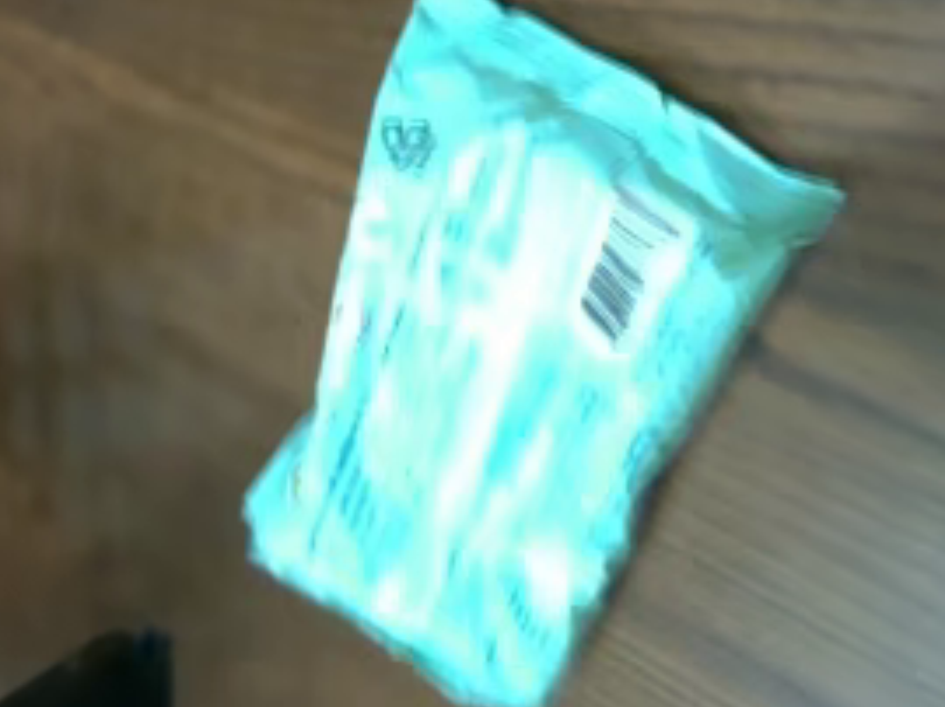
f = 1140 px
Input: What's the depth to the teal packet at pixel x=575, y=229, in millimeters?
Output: 187 millimeters
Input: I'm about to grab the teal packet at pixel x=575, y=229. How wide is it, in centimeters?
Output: 7.1 centimeters
